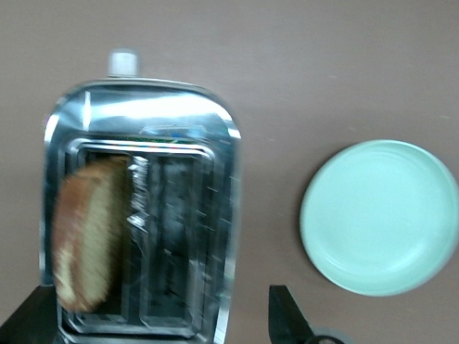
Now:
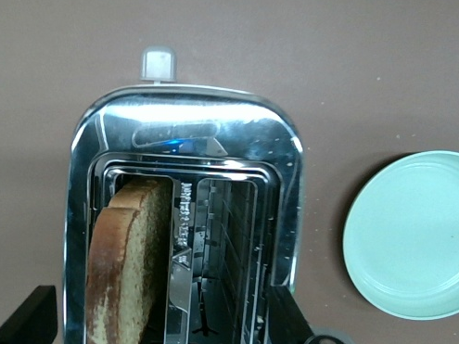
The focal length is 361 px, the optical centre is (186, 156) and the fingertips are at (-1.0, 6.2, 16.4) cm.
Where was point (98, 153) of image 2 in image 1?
[69, 133]
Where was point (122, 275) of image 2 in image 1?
[84, 228]
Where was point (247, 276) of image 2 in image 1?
[195, 238]
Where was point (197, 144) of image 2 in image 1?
[149, 125]
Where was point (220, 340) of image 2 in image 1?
[178, 298]
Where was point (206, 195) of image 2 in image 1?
[159, 170]
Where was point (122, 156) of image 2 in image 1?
[88, 136]
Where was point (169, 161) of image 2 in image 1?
[126, 141]
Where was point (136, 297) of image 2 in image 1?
[101, 254]
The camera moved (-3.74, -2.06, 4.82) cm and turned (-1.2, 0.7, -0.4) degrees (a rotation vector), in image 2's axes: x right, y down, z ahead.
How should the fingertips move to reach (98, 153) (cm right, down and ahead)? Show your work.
Match in image 1: (69, 133)
Lens distortion: small
Without the rotation = (69, 133) rotated by (1.2, -0.7, 0.4) degrees = (64, 124)
Parallax in x = 64 − 98 = -34 px
Pixels from centre = 64 − 186 = -122 px
Depth = (focal length × move right − pixels from centre × move ahead) / parallax = (361 × (-3.74) − (-122) × 4.82) / (-34) = (-1350.14 − (-588.04)) / (-34) = -762.1 / (-34) = 22.4 cm
Right of the camera = (x − centre x) × depth / focal length = (98 − 186) × 22.4 / 361 = -5.5 cm
Down from the camera = (y − centre y) × depth / focal length = (153 − 156) × 22.4 / 361 = -0.2 cm
From the fingertips = (right, down, depth) − fingertips = (-5.5, -0.2, 22.4) − (-1.0, 6.2, 16.4) = (-4.5, -6.4, 6.0) cm
Would closing now pinch that exact spot? no
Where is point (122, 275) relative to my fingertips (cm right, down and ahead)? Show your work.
Match in image 1: (84, 228)
Lens distortion: small
Without the rotation = (84, 228) rotated by (1.2, -0.7, 0.4) degrees = (79, 220)
Parallax in y = 220 − 275 = -55 px
Pixels from centre = 220 − 156 = 64 px
Depth = (focal length × move down − pixels from centre × move ahead) / parallax = (361 × (-2.06) − 64 × 4.82) / (-55) = (-743.66 − 308.48) / (-55) = -1052.14 / (-55) = 19.1 cm
Right of the camera = (x − centre x) × depth / focal length = (122 − 186) × 19.1 / 361 = -3.4 cm
Down from the camera = (y − centre y) × depth / focal length = (275 − 156) × 19.1 / 361 = 6.3 cm
From the fingertips = (right, down, depth) − fingertips = (-3.4, 6.3, 19.1) − (-1.0, 6.2, 16.4) = (-2.4, 0.1, 2.7) cm
Would closing now pinch that exact spot? no
